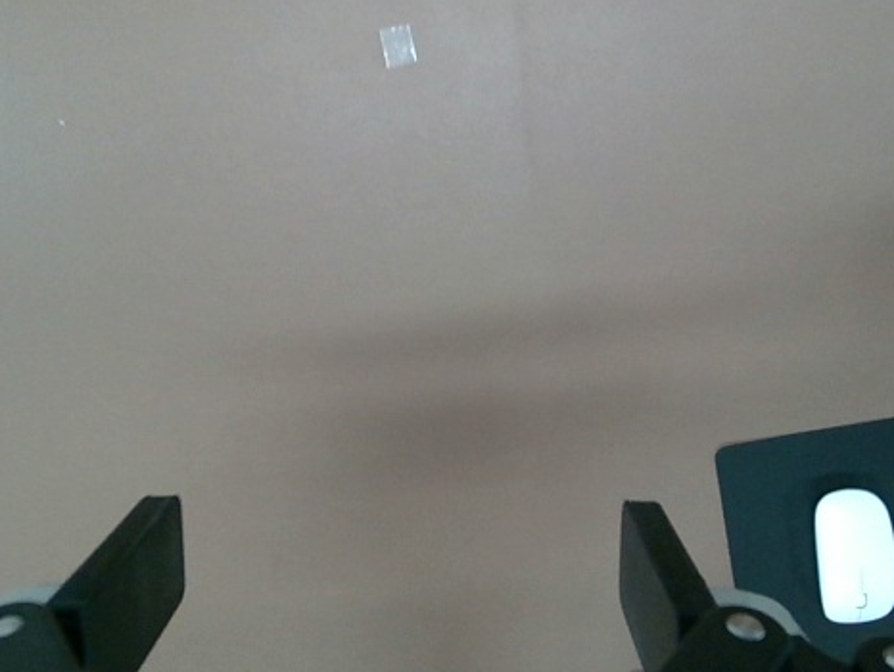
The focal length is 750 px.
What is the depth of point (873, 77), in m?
0.560
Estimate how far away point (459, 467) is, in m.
0.610
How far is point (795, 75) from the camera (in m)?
0.563
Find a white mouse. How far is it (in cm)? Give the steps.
Location: (856, 548)
Endpoints: (850, 488), (863, 622)
Apparent size = sqrt((863 - 850)^2 + (622 - 488)^2) = 135 px
Real size ≈ 11.2 cm
Distance = focal length * real size / apparent size = 750 * 11.2 / 135 = 62.2 cm
